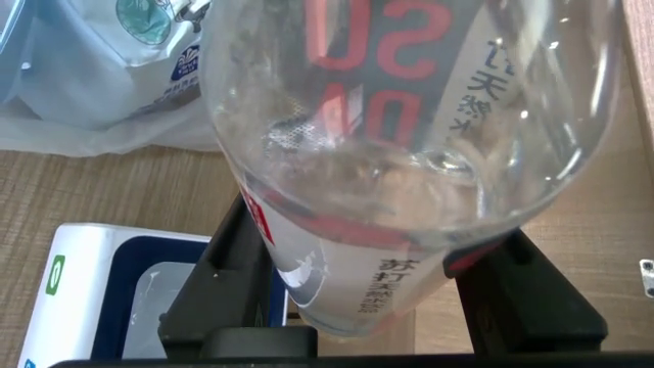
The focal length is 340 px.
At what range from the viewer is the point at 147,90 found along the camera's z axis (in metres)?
0.141

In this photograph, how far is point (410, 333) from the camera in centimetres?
36.8

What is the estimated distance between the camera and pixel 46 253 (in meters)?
0.176

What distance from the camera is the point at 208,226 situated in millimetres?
234

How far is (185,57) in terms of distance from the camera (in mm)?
143

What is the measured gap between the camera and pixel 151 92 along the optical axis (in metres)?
0.144
